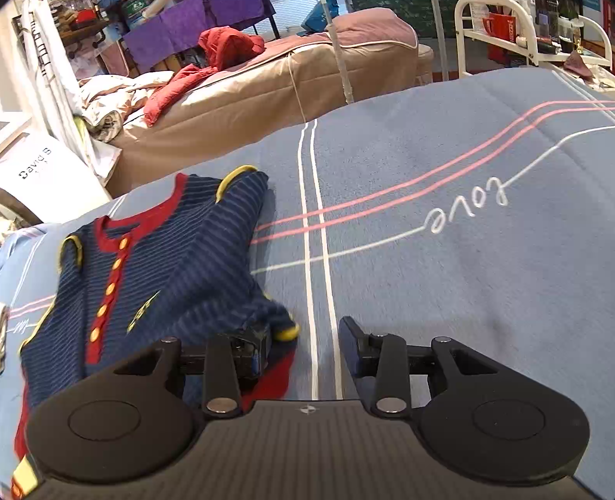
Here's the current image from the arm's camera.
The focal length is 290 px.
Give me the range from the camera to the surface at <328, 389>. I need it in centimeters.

15.2 centimetres

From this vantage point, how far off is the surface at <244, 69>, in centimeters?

86.9 centimetres

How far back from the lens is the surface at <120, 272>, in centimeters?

26.2 centimetres

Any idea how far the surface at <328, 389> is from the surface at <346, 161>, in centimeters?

21.0 centimetres

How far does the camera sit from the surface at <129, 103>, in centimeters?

96.1 centimetres

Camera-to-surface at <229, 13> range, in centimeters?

134.6 centimetres

